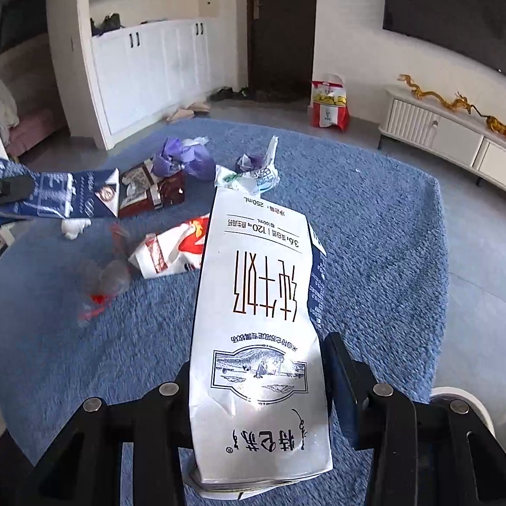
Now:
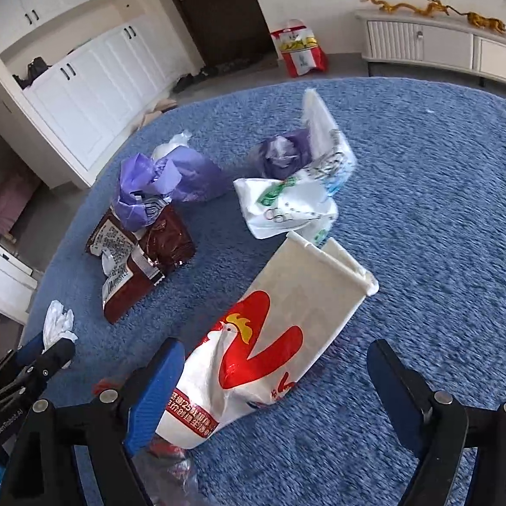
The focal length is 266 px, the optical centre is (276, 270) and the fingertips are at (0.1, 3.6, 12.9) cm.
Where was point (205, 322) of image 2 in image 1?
[180, 222]
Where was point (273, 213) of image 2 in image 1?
[227, 188]
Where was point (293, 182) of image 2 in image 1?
[241, 175]
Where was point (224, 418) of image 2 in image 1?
[171, 266]
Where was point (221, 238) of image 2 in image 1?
[200, 199]
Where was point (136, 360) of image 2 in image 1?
[128, 239]
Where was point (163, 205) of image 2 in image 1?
[179, 168]
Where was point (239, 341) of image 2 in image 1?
[194, 234]
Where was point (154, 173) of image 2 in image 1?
[181, 151]
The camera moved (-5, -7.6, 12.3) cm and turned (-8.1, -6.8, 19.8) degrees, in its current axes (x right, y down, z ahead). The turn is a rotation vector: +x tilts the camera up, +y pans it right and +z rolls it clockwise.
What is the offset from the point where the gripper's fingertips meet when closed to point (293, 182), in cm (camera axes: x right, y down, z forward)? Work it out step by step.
In image 1: (241, 175)
Lens distortion: too large to triangulate
Depth by eye: about 12.3 cm
Right of the camera = (x - centre x) * depth / focal length = (293 - 276) * 12.3 / 266 = 0.8 cm
Down from the camera = (y - centre y) * depth / focal length = (182 - 270) * 12.3 / 266 = -4.1 cm
Offset = (right, down, depth) - fingertips = (0.8, -4.1, 12.3) - (0.1, 3.6, 12.9) = (0.7, -7.7, -0.6) cm
Between the fingers? no
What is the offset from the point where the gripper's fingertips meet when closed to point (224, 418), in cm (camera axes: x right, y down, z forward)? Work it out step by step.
In image 1: (171, 266)
Lens distortion: too large to triangulate
Depth by eye: about 11.0 cm
Right of the camera: about -2.4 cm
Down from the camera: about 7.0 cm
Offset = (right, down, depth) - fingertips = (-2.4, 7.0, 11.0) - (0.1, 3.6, 12.9) = (-2.5, 3.4, -1.9) cm
Between the fingers? no
